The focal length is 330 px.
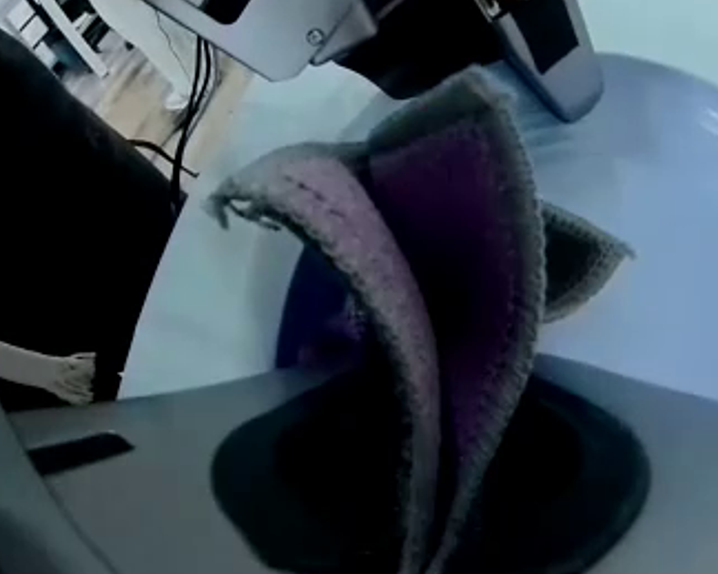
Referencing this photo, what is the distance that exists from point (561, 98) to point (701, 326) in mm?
109

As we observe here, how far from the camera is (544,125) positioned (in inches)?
4.67

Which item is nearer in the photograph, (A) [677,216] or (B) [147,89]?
(A) [677,216]

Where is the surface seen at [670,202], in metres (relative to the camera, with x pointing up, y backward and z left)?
(0.027, -0.101, -0.132)

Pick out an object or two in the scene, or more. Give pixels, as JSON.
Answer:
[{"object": "folded purple-grey cloth", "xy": [426, 258]}]

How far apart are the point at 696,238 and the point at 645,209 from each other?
0.088 ft

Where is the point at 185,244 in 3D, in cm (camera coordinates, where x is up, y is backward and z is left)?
(1.6, -16.2, 8.5)

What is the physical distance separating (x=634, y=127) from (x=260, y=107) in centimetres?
20.1

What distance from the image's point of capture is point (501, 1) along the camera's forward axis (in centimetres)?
6.9

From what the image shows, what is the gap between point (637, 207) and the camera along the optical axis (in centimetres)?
10.6

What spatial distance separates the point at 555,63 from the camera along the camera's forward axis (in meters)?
0.083

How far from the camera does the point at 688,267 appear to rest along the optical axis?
0.097m

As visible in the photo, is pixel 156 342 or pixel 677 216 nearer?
pixel 677 216

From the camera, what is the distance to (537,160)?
12.1 centimetres

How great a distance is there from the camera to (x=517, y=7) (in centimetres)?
6.7

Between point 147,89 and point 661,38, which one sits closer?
point 661,38

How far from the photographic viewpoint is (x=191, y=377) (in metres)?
0.145
